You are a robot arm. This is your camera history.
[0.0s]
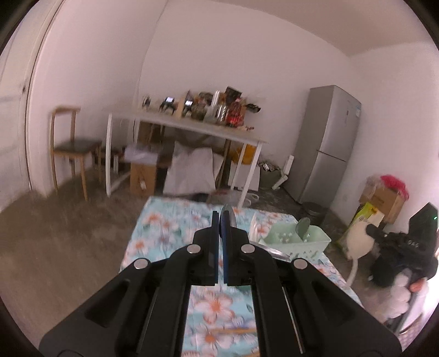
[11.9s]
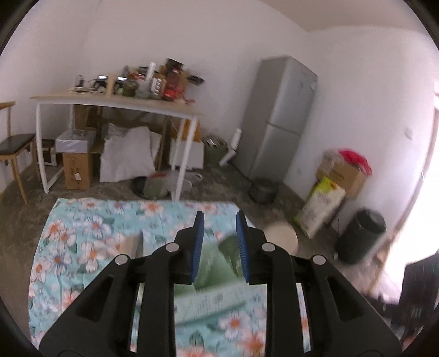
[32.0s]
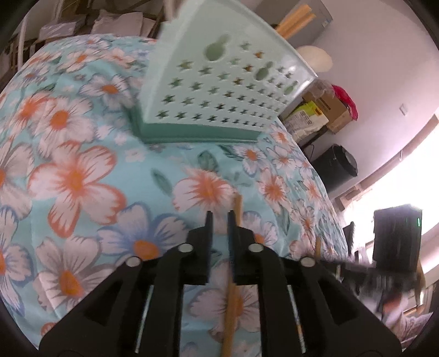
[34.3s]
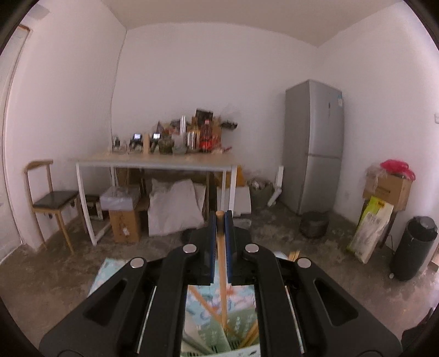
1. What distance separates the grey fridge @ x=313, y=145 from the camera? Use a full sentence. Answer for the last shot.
Along the camera's viewing axis, the grey fridge @ x=313, y=145 is 1.70 meters out.
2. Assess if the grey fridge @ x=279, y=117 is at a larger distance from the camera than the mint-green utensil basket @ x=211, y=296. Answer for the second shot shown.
Yes.
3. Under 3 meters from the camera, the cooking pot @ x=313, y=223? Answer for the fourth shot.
Yes.
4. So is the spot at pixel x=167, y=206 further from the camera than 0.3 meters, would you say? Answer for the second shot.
Yes.
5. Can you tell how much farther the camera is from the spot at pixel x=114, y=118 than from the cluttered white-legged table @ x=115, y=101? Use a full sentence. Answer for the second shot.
The camera's distance to the spot at pixel x=114, y=118 is greater than its distance to the cluttered white-legged table @ x=115, y=101 by 0.85 meters.
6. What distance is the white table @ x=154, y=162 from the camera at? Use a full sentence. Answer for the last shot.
From where the picture was taken, the white table @ x=154, y=162 is about 0.93 meters away.
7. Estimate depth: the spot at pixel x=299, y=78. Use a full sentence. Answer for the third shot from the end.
The distance between the camera and the spot at pixel x=299, y=78 comes out to 1.66 meters.
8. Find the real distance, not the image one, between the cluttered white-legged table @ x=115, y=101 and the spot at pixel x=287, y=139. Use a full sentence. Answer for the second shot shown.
The estimated distance from the spot at pixel x=287, y=139 to the cluttered white-legged table @ x=115, y=101 is 1.94 meters.
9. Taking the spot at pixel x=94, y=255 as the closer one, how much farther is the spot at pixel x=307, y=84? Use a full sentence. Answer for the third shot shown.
The spot at pixel x=307, y=84 is more remote from the camera than the spot at pixel x=94, y=255 by 0.11 meters.
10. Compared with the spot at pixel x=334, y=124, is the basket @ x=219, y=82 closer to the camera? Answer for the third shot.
Yes.
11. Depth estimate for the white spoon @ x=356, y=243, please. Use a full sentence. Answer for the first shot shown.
The distance between the lens and the white spoon @ x=356, y=243 is 1.07 meters.
